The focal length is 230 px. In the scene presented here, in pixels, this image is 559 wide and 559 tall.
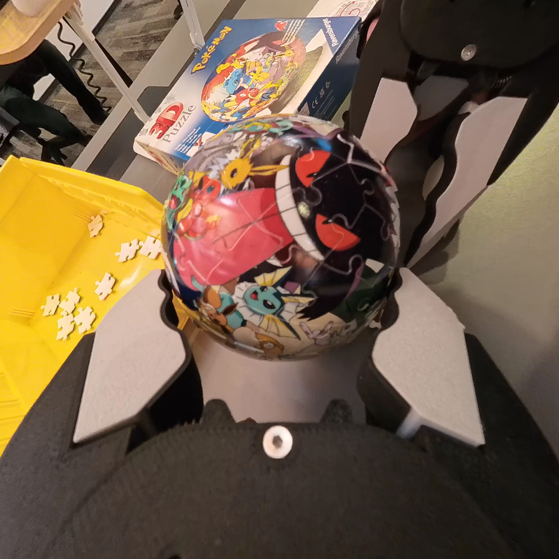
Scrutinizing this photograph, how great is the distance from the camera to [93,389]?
0.206 ft

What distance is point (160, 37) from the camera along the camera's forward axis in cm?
235.0

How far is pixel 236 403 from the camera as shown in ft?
0.628

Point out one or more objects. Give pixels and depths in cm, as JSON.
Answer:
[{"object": "blue cardboard puzzle box", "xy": [257, 79], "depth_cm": 23.7}, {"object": "pale grey desk", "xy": [499, 302], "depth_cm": 15.0}, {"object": "puzzle ball", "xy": [280, 238], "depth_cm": 7.7}, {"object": "yellow plastic bin", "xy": [37, 217], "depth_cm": 30.8}]

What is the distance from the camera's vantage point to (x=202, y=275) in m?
0.086

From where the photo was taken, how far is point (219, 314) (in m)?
0.091

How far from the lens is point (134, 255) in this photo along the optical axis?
291 millimetres

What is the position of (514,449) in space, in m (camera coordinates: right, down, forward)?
(0.051, 0.037, 0.051)

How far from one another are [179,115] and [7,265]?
0.289 metres

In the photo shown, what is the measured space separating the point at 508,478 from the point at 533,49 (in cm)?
16.9

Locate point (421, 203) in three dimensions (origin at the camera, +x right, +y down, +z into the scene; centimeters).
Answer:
(11.4, -6.2, 18.9)

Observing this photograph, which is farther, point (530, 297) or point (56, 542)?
point (530, 297)

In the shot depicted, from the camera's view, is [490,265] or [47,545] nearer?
[47,545]

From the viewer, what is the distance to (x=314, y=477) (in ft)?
0.145

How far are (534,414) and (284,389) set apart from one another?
14.7 cm

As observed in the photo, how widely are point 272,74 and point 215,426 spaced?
0.297 metres

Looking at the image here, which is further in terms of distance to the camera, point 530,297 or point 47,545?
point 530,297

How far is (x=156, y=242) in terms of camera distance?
0.281 meters
